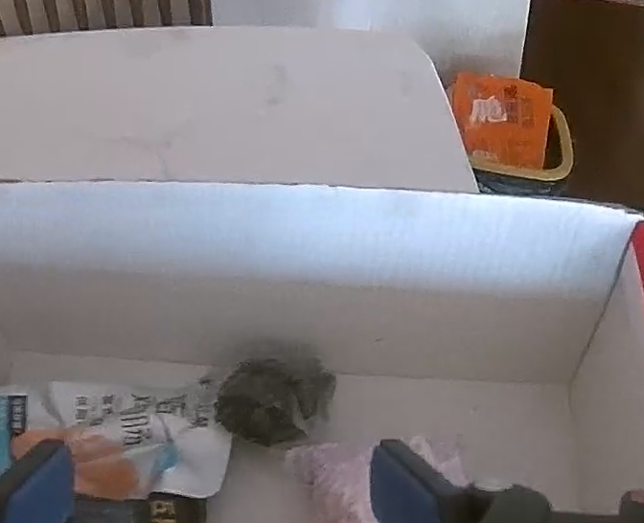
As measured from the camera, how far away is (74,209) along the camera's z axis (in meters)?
0.265

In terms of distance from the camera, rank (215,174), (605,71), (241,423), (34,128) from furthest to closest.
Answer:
(605,71)
(34,128)
(215,174)
(241,423)

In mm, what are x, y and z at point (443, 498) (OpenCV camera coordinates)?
(19, 36, 104)

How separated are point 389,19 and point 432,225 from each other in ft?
3.556

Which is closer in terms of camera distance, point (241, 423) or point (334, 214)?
point (334, 214)

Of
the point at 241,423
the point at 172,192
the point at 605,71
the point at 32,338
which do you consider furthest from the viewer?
the point at 605,71

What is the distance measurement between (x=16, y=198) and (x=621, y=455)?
0.822ft

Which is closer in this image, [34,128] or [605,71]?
[34,128]

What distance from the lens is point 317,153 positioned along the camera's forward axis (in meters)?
0.442

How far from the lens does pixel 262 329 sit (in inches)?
12.25

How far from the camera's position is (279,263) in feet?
0.920

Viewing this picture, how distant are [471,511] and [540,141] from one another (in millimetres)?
1165

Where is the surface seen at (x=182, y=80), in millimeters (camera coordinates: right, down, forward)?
(-99, -132, 500)

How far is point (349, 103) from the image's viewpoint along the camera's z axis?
47.9 centimetres

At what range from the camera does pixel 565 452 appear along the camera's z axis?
300 mm

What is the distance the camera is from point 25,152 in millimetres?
451

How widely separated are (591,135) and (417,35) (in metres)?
0.704

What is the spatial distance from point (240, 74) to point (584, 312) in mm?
319

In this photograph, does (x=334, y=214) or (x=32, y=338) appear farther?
(x=32, y=338)

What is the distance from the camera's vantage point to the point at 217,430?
11.56 inches

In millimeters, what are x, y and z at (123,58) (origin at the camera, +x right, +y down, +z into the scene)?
(-152, -160, 526)

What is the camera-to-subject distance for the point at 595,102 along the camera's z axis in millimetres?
1845

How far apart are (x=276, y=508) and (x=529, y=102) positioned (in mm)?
1053
